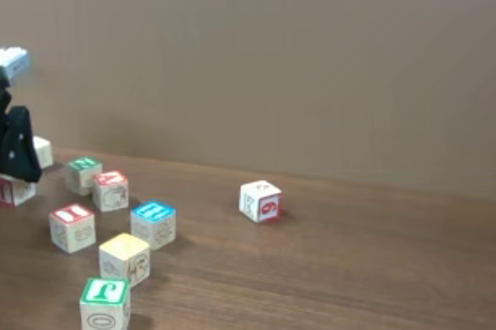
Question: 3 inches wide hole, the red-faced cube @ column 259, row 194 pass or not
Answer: yes

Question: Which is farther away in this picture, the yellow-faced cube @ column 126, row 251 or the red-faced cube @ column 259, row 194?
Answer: the red-faced cube

